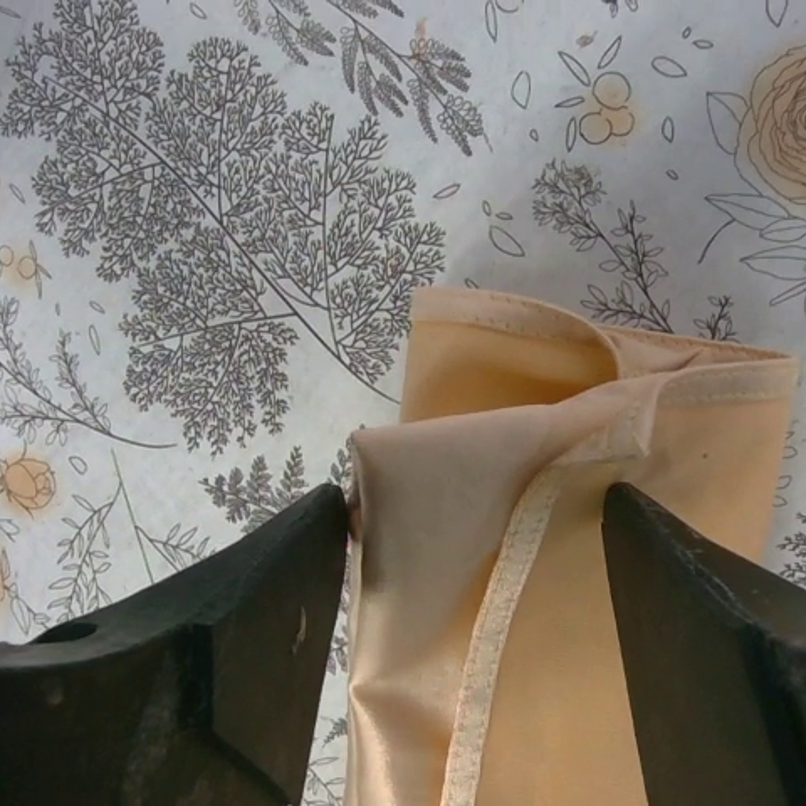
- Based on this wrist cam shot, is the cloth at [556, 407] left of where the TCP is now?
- nope
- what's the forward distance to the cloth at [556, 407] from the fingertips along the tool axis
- roughly 0.9 cm
